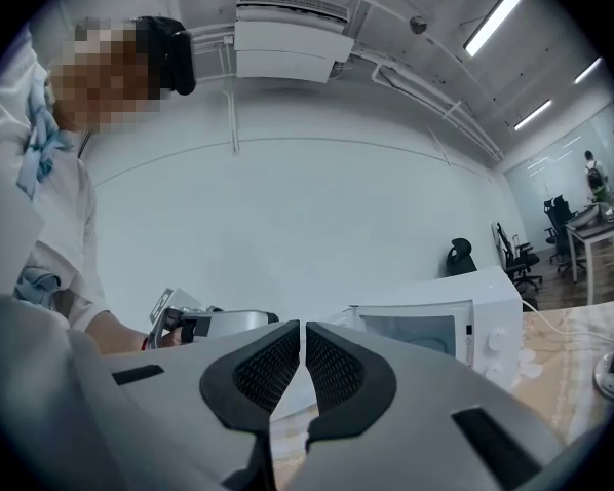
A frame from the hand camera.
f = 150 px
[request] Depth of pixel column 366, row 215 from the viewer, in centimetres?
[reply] 102.5
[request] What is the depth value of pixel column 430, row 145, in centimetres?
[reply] 157.3
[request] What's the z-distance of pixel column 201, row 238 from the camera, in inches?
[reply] 29.9
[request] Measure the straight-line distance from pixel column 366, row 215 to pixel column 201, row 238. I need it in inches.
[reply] 40.9
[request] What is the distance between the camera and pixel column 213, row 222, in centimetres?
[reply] 79.2
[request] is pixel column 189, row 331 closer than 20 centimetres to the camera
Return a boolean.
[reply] true
